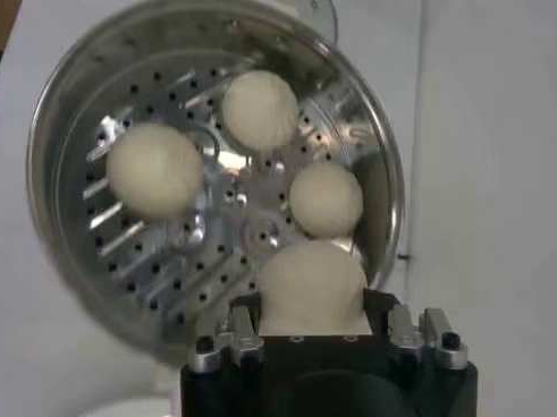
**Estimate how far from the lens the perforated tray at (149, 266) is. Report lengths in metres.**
0.318

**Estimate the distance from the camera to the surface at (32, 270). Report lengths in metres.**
0.414

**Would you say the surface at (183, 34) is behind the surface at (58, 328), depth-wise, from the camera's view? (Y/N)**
N.

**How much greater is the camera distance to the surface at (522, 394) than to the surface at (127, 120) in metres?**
0.060

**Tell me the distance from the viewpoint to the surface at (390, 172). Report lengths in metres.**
0.352

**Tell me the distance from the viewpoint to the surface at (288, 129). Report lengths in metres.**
0.358

